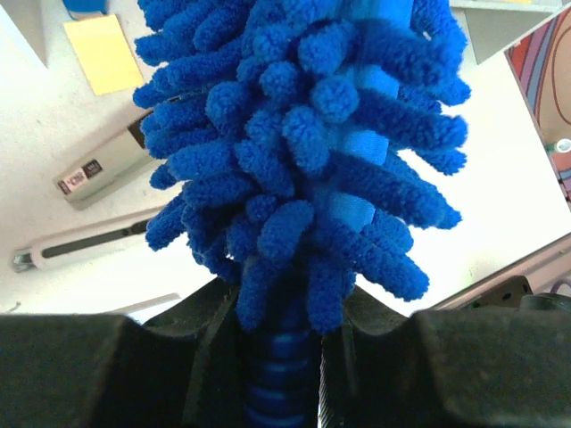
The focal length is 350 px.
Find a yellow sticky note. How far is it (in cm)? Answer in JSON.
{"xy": [98, 40], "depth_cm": 36.1}
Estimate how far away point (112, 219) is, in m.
0.345
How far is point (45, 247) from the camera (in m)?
0.319
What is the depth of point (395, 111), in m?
0.072
